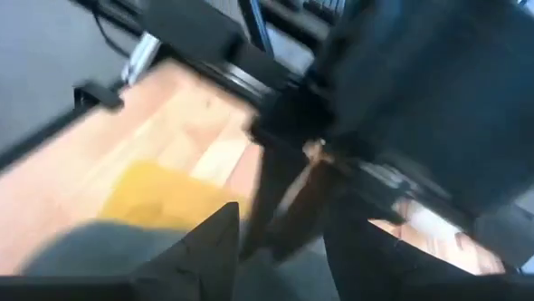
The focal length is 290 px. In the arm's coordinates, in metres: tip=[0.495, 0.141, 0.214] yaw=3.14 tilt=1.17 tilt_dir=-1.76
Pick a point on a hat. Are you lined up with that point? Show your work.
Hat: pixel (96, 249)
Spot straight below the gripper: below the image
Error right in the image ≈ -0.086 m
Error up in the image ≈ 0.075 m
Image right, in the arm's axes = (cos(yaw), sin(yaw)) = (cos(3.14), sin(3.14)) = (-1.000, 0.002)
Image up, in the arm's axes = (-sin(yaw), cos(yaw)) = (-0.002, -1.000)
Move = error right × image right + error up × image up = -0.086 × (-1.000, 0.002) + 0.075 × (-0.002, -1.000) = (0.086, -0.075) m
New position = tip + move = (0.495, 0.141) + (0.086, -0.075) = (0.581, 0.066) m
Distance to move = √(0.086² + (-0.075)²) = 0.114 m
Lined up (within 0.02 m)? 0.114 ≥ 0.02, so no
